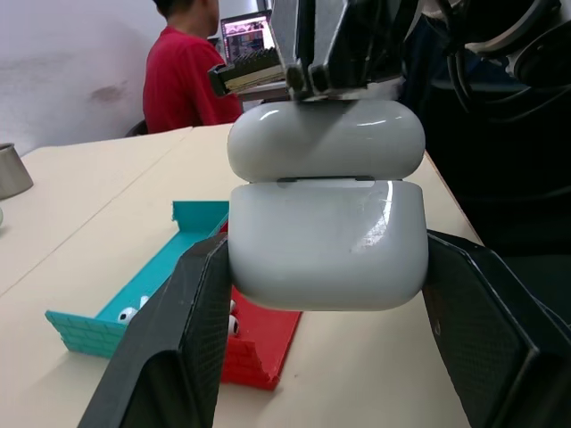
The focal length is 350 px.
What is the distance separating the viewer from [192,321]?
0.062 m

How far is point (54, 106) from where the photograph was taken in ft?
2.715

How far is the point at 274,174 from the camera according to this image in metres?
0.090

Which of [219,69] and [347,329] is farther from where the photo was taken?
[347,329]

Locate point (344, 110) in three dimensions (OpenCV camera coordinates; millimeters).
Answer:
(14, -26, 86)

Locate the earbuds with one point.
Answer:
[135, 312]

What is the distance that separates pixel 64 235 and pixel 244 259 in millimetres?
401

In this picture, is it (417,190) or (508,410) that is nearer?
(508,410)

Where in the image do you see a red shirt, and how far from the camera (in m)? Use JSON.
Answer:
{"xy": [183, 75], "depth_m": 0.922}

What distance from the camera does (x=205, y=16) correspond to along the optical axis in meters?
1.021

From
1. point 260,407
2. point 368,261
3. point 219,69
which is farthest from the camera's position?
point 260,407

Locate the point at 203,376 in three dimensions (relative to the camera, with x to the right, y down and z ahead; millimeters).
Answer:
(-15, 30, 66)

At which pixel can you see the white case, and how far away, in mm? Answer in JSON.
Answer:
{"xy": [326, 232], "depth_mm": 84}

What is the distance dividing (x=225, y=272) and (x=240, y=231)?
0.011 m

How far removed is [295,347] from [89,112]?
3.051ft

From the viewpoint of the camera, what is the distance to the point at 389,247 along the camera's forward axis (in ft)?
0.267

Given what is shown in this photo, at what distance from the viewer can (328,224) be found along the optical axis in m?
0.085

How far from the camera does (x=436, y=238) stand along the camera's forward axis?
0.086m

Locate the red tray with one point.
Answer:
(260, 342)

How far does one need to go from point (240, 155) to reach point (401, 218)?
0.140 feet

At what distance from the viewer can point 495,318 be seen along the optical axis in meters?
0.062
